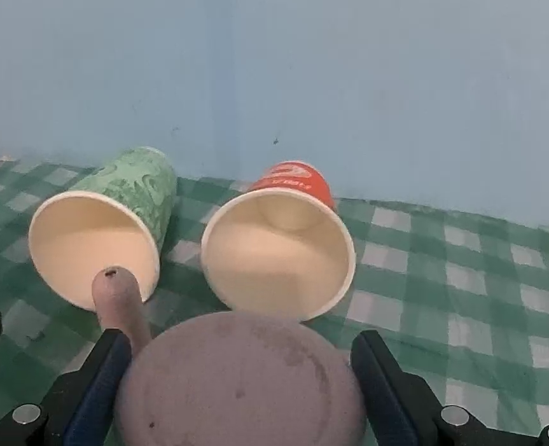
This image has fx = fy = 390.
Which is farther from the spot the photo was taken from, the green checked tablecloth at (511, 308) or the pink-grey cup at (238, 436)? Measured from the camera, the farther of the green checked tablecloth at (511, 308) and the pink-grey cup at (238, 436) is the green checked tablecloth.
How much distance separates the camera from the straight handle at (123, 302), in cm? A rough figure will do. The photo places the straight handle at (123, 302) at a depth of 13 cm.
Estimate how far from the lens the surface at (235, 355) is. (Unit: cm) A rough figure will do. The surface at (235, 355) sits 10 cm from the camera.
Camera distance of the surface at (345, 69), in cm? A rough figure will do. The depth of the surface at (345, 69) is 32 cm.
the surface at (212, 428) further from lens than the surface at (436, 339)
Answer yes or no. no
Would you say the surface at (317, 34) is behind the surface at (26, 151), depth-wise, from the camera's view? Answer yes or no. no
